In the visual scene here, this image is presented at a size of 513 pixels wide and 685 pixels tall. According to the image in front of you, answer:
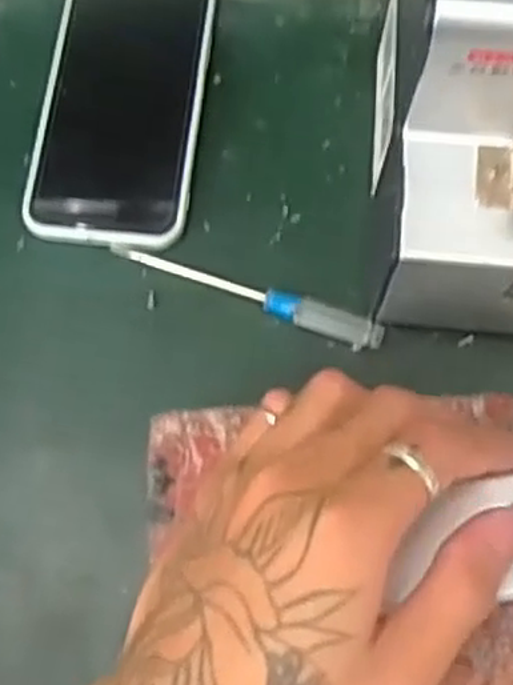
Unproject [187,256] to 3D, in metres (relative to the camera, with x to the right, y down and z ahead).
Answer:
(-0.031, -0.039, 0.416)

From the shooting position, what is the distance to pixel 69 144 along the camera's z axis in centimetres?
43.2

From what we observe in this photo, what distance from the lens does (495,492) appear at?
1.064 feet

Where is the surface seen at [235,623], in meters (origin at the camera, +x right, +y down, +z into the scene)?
(-0.006, 0.079, 0.277)

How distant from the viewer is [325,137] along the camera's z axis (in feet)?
1.44

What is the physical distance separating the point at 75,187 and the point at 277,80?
0.11m

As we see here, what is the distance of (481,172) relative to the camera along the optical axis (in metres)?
0.34

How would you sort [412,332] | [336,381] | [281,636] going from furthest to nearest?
[412,332] → [336,381] → [281,636]

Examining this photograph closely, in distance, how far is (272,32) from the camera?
45.4 centimetres

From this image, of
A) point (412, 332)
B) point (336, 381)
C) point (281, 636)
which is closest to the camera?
point (281, 636)

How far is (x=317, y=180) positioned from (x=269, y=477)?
185 mm

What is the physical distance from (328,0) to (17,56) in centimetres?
15.9

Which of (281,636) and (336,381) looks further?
(336,381)

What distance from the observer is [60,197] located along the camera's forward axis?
0.43m

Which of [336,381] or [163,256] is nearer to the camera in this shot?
[336,381]

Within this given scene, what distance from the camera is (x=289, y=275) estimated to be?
0.42 metres

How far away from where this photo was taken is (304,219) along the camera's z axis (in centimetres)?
42.9

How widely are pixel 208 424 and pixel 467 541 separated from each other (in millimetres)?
106

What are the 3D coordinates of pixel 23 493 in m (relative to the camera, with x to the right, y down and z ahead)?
(-0.114, 0.073, 0.465)

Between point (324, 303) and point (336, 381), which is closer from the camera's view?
point (336, 381)

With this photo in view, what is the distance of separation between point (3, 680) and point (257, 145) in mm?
277

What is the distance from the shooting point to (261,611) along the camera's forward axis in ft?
0.90

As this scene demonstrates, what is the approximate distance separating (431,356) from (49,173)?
0.19 m
